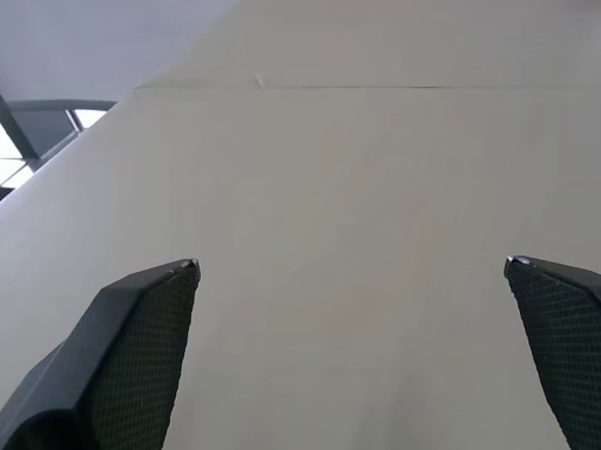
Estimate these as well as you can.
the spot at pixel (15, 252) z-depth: 27.8 centimetres
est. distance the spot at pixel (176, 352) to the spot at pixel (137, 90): 41.5 centimetres
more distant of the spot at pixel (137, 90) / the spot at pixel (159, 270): the spot at pixel (137, 90)
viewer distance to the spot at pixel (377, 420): 14.6 centimetres
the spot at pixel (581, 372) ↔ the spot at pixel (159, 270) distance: 7.6 centimetres
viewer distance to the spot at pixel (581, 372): 7.2 centimetres
